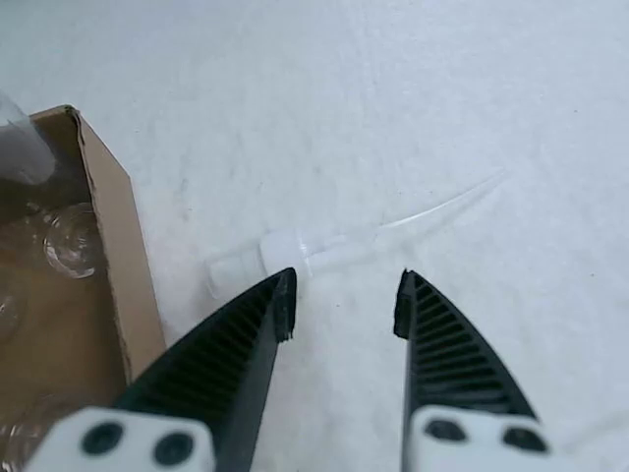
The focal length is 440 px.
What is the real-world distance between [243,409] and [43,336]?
0.15 m

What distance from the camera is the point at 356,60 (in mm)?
268

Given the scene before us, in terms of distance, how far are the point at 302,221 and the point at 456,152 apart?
9.0cm

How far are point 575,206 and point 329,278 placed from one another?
0.406ft

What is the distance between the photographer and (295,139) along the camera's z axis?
243mm

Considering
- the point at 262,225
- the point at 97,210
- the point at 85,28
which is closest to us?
the point at 97,210

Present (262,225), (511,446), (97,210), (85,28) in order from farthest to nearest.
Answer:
1. (85,28)
2. (262,225)
3. (97,210)
4. (511,446)

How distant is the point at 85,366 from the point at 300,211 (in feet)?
0.39

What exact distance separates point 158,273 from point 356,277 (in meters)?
0.09

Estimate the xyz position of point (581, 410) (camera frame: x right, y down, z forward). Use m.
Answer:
(0.101, 0.068, 0.174)

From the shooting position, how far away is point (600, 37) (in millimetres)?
267

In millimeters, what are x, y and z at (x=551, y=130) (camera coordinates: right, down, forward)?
(121, -57, 237)

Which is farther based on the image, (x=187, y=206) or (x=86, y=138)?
(x=187, y=206)

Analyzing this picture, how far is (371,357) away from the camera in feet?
0.61

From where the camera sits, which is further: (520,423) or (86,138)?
(86,138)

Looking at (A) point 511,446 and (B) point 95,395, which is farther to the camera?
(B) point 95,395

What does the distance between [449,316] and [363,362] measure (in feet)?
0.27

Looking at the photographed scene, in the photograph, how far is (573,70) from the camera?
0.26 meters

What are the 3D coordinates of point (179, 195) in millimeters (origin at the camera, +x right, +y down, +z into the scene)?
(-75, -21, 229)

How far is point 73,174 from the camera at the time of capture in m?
0.19

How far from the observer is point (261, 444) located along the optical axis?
175 millimetres

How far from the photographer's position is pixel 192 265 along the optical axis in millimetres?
210

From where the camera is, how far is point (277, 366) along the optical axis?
0.19 m
